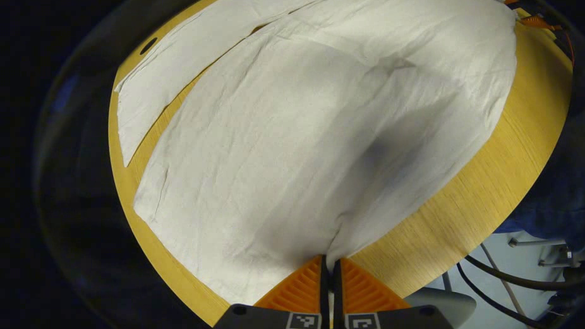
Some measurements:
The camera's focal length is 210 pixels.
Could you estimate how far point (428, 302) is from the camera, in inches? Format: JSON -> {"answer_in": 12.6}
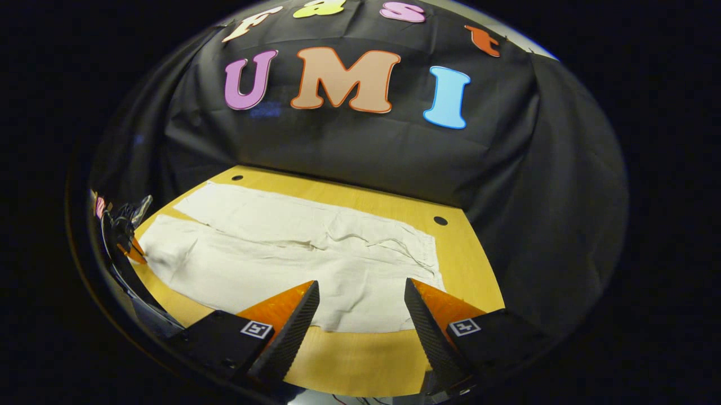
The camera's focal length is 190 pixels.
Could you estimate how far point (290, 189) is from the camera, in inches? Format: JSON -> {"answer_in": 24.3}
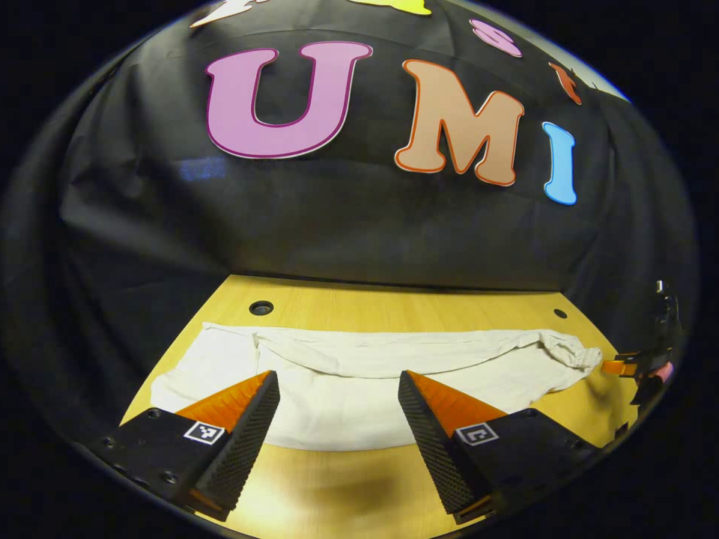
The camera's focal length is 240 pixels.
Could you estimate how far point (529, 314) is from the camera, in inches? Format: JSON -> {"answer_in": 13.6}
